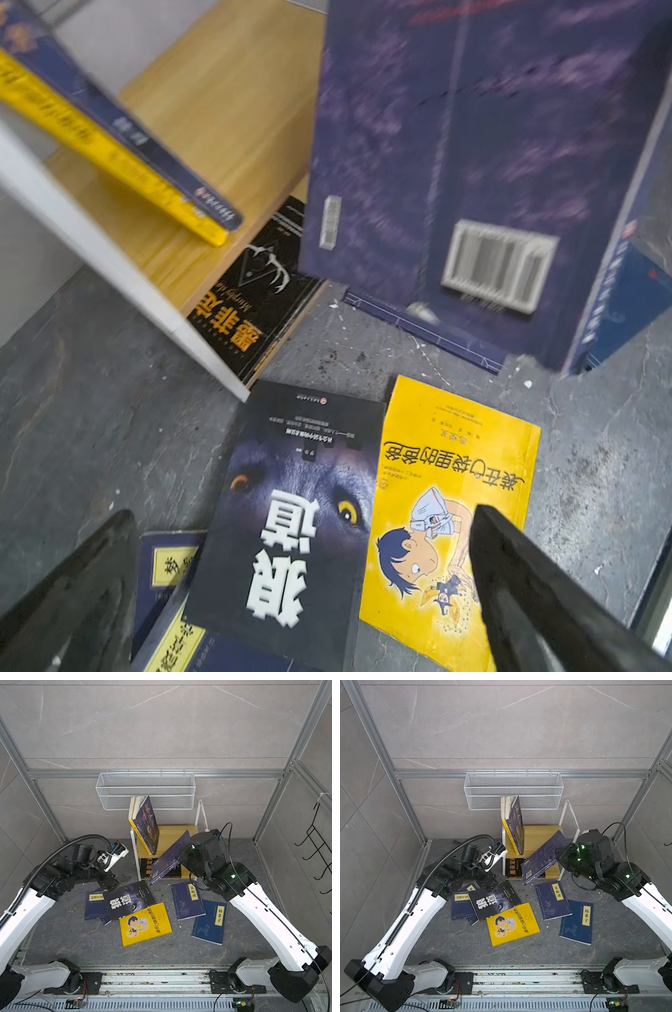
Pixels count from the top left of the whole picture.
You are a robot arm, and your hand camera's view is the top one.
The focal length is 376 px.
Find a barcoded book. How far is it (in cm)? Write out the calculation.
Position in the image: (465, 147)
Opposite edges: (311, 151), (641, 187)
Span in the image = √((641 − 311)² + (187 − 151)²) = 332 px
Physical span ≈ 14.7 cm
Distance from the camera = focal length × physical span ÷ span in the image = 376 × 14.7 ÷ 332 = 16.6 cm
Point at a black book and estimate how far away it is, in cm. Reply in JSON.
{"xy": [249, 303], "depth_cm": 42.1}
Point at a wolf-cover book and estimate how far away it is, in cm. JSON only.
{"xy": [291, 524], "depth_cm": 34.6}
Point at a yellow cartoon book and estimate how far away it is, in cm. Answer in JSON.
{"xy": [448, 494], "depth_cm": 35.3}
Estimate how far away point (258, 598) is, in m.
0.321
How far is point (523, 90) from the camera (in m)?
0.133
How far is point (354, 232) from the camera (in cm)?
20.5
